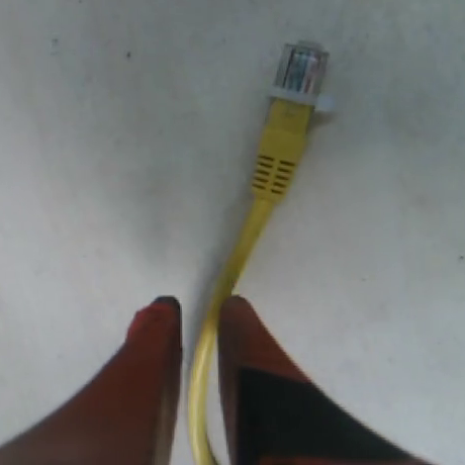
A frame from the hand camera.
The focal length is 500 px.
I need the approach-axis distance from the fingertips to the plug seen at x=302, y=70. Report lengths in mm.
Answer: 29 mm
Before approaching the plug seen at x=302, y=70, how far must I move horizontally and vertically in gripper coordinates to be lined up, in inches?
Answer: right by 1 in, then up by 2 in
